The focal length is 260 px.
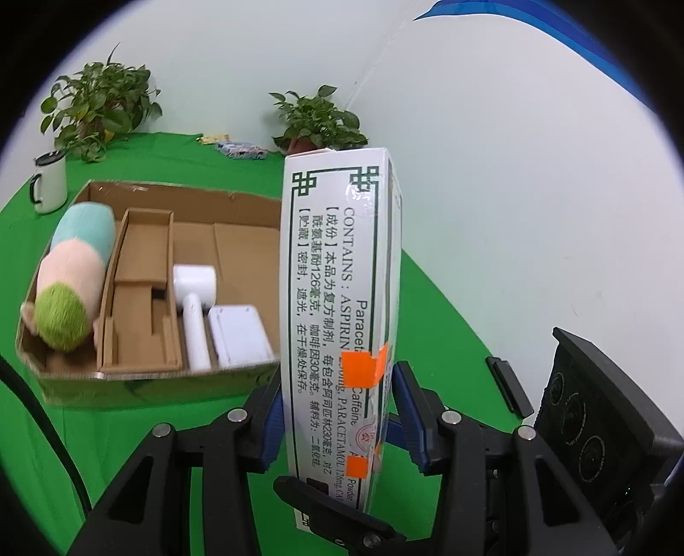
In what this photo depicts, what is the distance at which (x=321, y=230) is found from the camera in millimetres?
85

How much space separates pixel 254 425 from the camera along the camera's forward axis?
0.07 meters

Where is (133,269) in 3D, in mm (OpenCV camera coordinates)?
(-251, -33, 238)

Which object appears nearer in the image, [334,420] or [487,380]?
[334,420]

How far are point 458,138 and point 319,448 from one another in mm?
894

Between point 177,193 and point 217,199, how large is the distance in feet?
0.26

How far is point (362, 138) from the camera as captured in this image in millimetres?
970

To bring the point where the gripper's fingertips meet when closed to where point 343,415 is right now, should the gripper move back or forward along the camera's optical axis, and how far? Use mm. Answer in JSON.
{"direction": "back", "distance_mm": 43}

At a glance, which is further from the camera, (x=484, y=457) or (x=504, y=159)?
(x=504, y=159)

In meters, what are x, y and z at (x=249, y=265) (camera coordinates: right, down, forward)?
(-0.160, -0.052, 0.422)

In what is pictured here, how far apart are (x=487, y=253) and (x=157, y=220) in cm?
74.8

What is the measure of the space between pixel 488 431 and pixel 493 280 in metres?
0.67

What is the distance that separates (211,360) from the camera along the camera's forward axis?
0.26 m

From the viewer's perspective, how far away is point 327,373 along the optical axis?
0.09 m

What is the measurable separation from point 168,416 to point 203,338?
0.309 feet

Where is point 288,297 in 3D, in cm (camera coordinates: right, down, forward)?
(-2.0, 0.0, 9.2)

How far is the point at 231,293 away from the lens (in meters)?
0.36

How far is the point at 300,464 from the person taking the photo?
9.5 centimetres

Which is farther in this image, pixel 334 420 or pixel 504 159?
pixel 504 159

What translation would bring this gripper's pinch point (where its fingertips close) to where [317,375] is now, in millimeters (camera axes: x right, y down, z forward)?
(-9, -7, -41)

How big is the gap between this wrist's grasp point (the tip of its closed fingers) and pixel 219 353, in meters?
0.19

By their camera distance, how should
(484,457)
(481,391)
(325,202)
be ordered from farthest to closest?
1. (481,391)
2. (325,202)
3. (484,457)

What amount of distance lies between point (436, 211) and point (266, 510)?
0.83 meters

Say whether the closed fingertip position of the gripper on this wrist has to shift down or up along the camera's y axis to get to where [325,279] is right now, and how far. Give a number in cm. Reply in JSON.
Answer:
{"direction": "up", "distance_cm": 4.0}

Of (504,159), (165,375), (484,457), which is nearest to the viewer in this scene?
(484,457)

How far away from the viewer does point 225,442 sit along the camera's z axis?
0.202ft

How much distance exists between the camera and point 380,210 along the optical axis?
78mm
